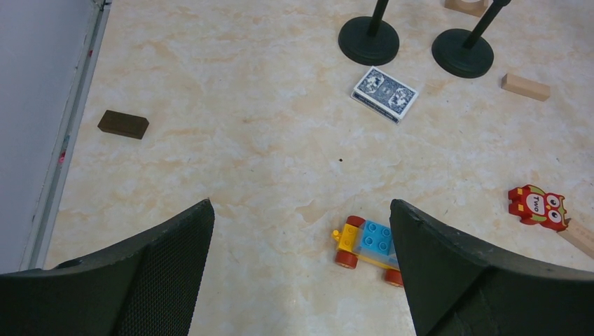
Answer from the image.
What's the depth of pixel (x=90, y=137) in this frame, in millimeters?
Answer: 427
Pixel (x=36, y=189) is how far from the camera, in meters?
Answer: 0.422
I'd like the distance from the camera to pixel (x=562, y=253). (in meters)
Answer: 0.408
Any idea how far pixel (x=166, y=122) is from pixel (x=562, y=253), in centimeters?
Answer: 58.8
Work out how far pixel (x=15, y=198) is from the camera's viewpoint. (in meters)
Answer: 0.388
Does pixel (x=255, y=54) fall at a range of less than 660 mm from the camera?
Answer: yes
